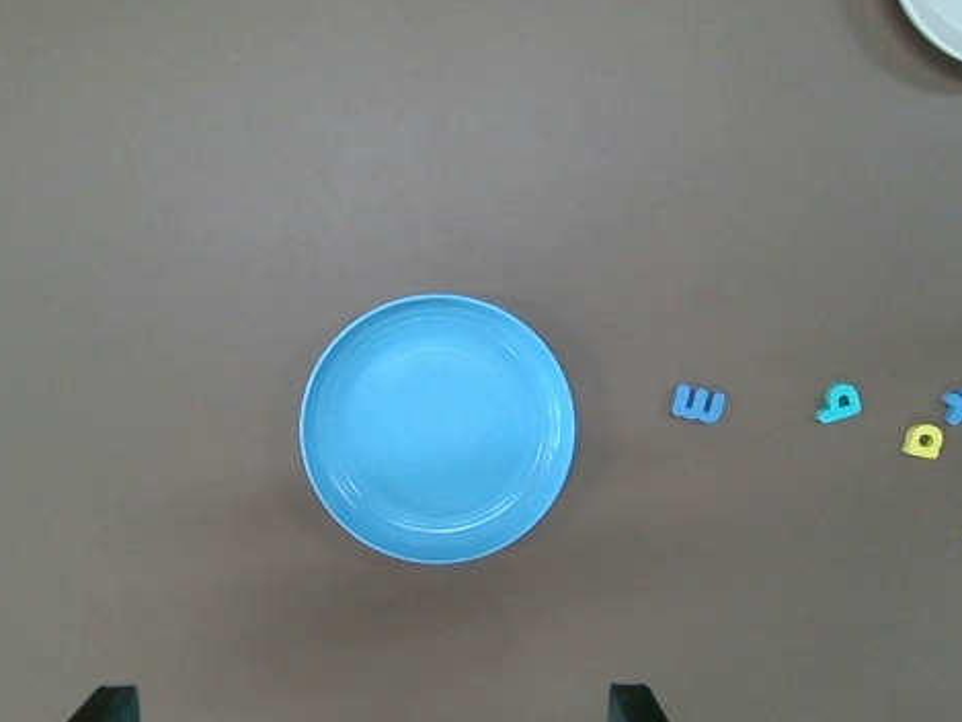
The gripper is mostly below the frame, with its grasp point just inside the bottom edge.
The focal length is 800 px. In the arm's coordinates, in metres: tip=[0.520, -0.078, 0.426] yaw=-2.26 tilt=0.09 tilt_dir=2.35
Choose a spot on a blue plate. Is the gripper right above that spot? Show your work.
Blue plate: pixel (435, 405)
Spot straight below the gripper: (418, 384)
Error right in the picture: about 0.012 m
Error up in the picture: about -0.015 m
Picture right, in the arm's axes = (cos(yaw), sin(yaw)) = (cos(-2.26), sin(-2.26)) = (-0.636, -0.772)
Picture up, in the arm's axes = (-sin(yaw), cos(yaw)) = (0.772, -0.636)
Move = error right * picture right + error up * picture up = 0.012 * (-0.636, -0.772) + (-0.015) * (0.772, -0.636) = (-0.019, 0.000) m
Goal = tip + move = (0.520, -0.078) + (-0.019, 0.000) = (0.501, -0.078) m
Distance to move = sqrt((-0.019)^2 + 0.000^2) = 0.019 m
Lined up (within 0.02 m)? 0.019 < 0.02, so yes
